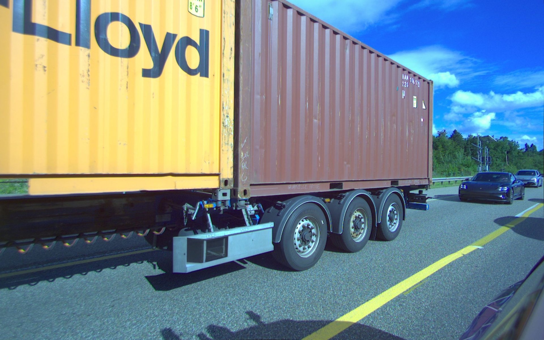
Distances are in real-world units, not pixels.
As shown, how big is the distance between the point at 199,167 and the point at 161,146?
455 mm

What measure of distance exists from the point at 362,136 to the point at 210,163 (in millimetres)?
3140

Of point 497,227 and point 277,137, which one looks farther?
point 497,227

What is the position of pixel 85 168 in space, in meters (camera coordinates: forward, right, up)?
(2.34, -1.51, -0.02)

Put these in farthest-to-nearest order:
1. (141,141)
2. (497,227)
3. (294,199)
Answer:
(497,227)
(294,199)
(141,141)

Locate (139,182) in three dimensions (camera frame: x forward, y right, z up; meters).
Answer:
(2.62, -1.20, -0.14)

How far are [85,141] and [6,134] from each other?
487mm

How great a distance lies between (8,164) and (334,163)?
153 inches

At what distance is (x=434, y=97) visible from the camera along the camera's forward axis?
714 cm

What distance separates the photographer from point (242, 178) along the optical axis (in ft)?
11.1

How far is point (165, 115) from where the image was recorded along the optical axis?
108 inches

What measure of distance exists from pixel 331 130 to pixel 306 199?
45.9 inches

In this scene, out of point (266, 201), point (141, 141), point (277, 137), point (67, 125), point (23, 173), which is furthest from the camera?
point (266, 201)

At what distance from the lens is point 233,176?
3.25 meters

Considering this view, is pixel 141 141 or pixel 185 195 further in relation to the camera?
pixel 185 195

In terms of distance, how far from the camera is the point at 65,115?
2233 mm

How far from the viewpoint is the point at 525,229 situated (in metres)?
6.96

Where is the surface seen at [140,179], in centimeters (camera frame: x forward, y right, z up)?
(264, -120, -12)

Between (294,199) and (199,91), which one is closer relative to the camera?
(199,91)

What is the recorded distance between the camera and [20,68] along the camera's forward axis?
2.06 m

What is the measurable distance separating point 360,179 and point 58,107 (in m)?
4.43

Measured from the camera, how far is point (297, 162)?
397 centimetres

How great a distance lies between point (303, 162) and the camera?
408cm
